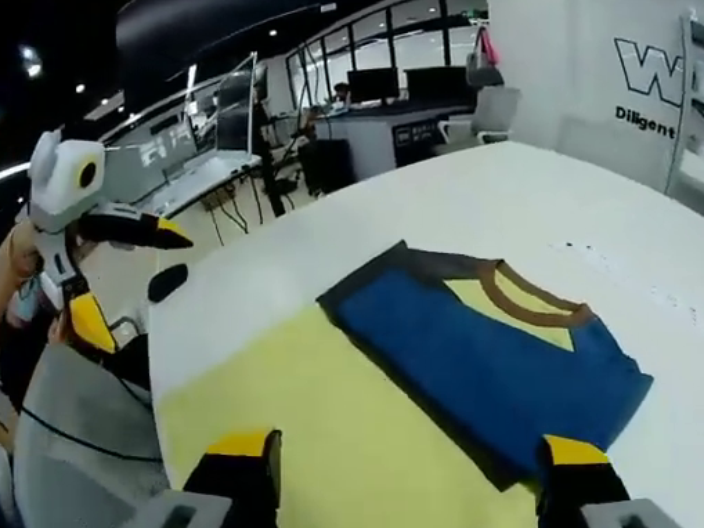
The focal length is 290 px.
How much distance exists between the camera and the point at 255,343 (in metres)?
0.316

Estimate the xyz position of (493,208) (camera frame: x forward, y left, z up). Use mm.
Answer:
(469, -245, 106)

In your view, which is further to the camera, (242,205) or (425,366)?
(242,205)

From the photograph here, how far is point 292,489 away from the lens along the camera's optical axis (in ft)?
0.571

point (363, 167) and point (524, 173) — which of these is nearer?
point (524, 173)

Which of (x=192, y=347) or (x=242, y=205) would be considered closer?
(x=192, y=347)

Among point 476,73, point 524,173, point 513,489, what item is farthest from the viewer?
point 476,73

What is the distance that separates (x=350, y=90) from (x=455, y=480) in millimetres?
2931

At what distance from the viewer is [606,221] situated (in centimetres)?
38.1

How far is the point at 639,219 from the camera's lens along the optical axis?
0.374 metres

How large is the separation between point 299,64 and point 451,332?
671.9 centimetres

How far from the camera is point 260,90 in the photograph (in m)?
2.553

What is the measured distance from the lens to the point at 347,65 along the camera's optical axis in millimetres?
4272

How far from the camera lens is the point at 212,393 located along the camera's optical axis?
0.883 feet

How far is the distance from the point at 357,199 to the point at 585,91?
2.383 meters

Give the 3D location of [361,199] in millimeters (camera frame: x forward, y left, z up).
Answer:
(590, -17, 132)

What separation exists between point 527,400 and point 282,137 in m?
5.109

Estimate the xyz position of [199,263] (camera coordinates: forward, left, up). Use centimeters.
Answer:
(53.4, 30.9, 1.1)

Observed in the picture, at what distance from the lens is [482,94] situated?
1.888 meters

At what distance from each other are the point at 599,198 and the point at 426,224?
42.4cm

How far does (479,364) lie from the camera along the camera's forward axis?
225 mm

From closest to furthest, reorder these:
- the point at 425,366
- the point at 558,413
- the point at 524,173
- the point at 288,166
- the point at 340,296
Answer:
the point at 558,413
the point at 425,366
the point at 340,296
the point at 524,173
the point at 288,166

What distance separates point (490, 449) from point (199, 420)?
0.906 feet
